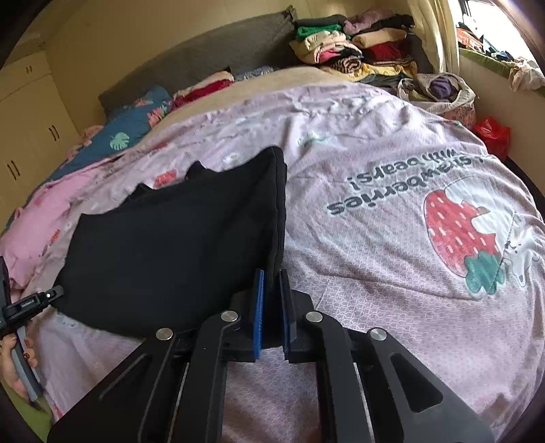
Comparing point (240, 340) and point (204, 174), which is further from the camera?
point (204, 174)

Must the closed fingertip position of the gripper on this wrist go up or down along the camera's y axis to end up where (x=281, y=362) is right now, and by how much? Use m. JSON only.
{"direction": "down", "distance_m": 0.053}

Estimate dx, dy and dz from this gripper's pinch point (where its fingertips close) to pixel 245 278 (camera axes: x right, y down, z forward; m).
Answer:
(-0.019, 0.003, 0.018)

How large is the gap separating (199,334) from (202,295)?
0.295 feet

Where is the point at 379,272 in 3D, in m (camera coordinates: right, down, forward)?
(0.076, 0.034, 0.129)

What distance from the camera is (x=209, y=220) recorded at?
204mm

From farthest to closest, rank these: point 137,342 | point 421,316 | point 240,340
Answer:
point 137,342 → point 421,316 → point 240,340

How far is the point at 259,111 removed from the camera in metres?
0.48

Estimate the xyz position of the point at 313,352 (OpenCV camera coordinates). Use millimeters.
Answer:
(15, 45, 62)

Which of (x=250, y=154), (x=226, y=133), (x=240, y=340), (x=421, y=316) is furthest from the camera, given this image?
(x=226, y=133)

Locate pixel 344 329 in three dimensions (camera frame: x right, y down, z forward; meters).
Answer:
(0.028, 0.040, 0.069)

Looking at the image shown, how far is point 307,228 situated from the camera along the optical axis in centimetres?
18.6

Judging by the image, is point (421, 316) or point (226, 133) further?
point (226, 133)

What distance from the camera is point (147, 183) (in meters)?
0.37

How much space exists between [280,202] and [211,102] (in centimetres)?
106.1

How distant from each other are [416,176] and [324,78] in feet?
2.53

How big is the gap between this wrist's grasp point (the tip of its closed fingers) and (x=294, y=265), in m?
0.03

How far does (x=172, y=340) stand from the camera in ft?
0.20

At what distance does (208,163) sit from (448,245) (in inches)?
14.04

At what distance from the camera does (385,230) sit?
0.16 m

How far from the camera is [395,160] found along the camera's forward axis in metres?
0.21

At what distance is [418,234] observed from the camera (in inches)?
5.68

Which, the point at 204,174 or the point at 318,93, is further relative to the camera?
the point at 318,93

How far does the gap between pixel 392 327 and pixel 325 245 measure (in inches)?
3.27

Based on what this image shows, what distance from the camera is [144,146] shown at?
1.738 feet

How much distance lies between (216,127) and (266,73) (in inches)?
50.17

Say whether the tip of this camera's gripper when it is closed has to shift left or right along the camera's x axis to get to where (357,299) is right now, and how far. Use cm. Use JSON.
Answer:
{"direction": "right", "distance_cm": 5.7}
